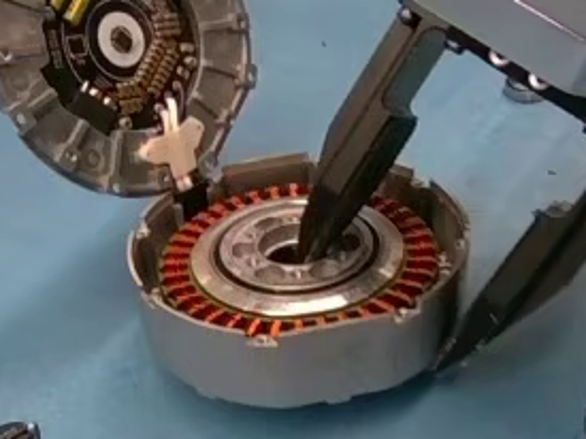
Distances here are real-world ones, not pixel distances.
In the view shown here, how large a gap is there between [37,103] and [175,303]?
69 mm

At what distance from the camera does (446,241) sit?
0.813 feet

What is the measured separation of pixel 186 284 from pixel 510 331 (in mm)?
98

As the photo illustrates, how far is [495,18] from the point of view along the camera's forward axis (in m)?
0.16

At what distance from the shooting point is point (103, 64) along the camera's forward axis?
0.25m

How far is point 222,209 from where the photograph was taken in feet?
0.86

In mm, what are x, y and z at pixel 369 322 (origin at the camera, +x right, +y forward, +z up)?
(20, 215, -27)

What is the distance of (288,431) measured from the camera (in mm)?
233

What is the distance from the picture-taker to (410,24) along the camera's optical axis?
0.22m

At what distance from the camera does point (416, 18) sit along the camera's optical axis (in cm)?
21.4

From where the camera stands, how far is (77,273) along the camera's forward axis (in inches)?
11.63

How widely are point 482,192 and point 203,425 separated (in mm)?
134

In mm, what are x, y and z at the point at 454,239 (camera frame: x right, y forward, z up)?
(46, 244, -7)

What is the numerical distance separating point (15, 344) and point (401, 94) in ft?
0.49

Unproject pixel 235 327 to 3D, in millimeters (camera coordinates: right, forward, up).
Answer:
(-15, 221, -29)

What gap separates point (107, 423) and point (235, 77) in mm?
114

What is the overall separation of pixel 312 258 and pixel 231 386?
1.67 inches

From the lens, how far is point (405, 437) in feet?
0.75
